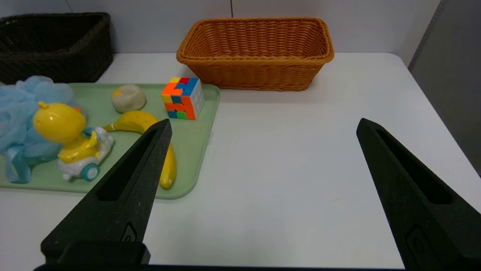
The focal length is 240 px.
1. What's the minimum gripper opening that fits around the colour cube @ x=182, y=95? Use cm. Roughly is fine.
8 cm.
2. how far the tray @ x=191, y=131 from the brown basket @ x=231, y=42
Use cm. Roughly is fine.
27 cm.
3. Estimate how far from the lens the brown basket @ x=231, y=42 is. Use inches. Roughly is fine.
23 in.
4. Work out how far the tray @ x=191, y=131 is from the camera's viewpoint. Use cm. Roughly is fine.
43 cm.
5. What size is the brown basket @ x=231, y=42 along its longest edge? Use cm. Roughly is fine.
29 cm.
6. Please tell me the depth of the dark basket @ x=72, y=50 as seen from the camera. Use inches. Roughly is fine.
19 in.
